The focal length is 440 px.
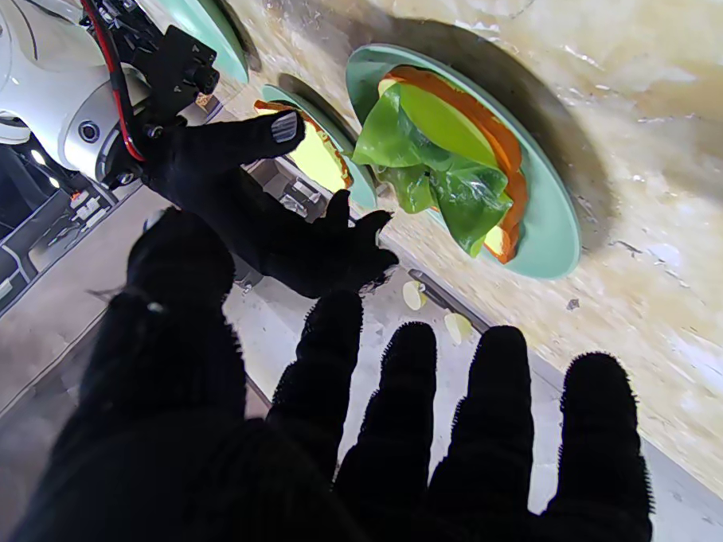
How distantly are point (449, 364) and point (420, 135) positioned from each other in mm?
468

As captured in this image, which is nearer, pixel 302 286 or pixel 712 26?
pixel 712 26

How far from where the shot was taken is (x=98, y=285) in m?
0.85

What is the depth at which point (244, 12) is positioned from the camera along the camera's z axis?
383 millimetres

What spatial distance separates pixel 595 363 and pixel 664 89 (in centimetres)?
9.2

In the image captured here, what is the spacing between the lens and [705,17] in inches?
4.57

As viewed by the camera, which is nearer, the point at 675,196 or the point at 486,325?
the point at 675,196

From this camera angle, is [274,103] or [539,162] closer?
[539,162]

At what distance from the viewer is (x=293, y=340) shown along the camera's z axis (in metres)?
0.72

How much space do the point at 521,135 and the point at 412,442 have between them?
0.14 metres

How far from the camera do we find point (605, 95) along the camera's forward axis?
6.35 inches

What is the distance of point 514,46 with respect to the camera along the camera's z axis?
0.579 ft

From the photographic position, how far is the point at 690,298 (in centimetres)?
21.6

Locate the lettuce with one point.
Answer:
[435, 170]

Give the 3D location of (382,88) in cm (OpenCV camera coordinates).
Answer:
(1.2, -10.3, 24.8)

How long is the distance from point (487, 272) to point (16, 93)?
15.30 inches

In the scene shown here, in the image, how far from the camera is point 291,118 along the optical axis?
0.854ft

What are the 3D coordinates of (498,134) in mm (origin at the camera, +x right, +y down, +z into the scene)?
(65, -65, 207)
